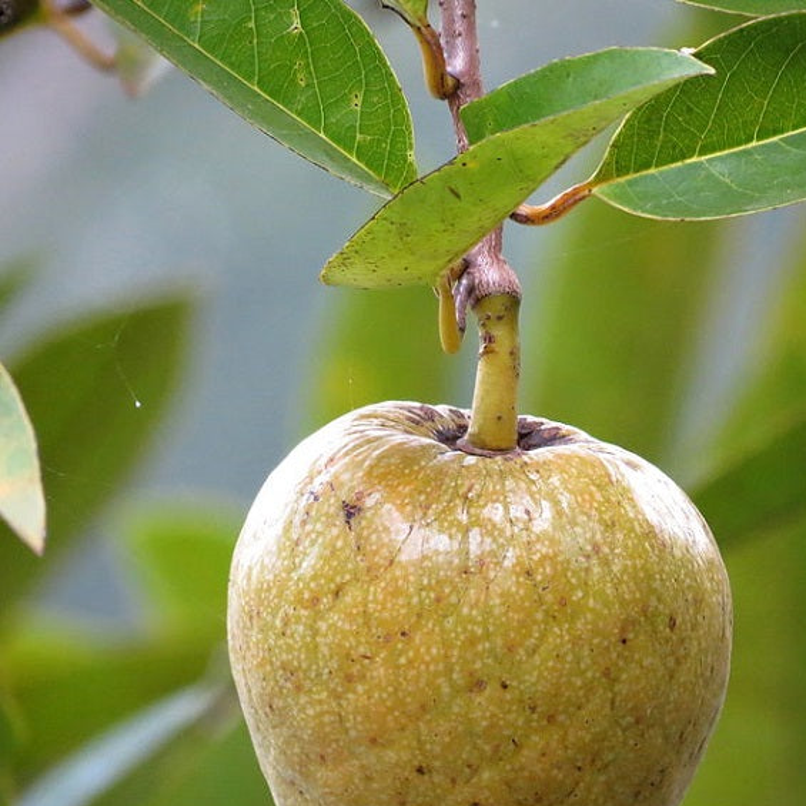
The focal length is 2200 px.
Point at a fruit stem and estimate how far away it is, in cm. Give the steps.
Location: (495, 377)
Opposite edges: (490, 454), (502, 294)
Size in the image = sqrt((502 - 490)**2 + (454 - 294)**2) = 160 px
Physical size ~ 2.8 cm
Depth = focal length * physical size / size in the image = 2200 * 2.8 / 160 = 38.5 cm
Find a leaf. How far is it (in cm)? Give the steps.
Location: (501, 163)
Opposite edges: (327, 283), (652, 49)
Size in the image = sqrt((652 - 327)**2 + (283 - 49)**2) = 400 px
Physical size ~ 6.0 cm
Depth = focal length * physical size / size in the image = 2200 * 6.0 / 400 = 33.0 cm
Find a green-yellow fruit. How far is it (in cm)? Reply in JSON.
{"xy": [477, 668], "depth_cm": 35.6}
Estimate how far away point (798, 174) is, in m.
0.373
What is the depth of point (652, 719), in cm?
36.8
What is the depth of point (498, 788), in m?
0.363
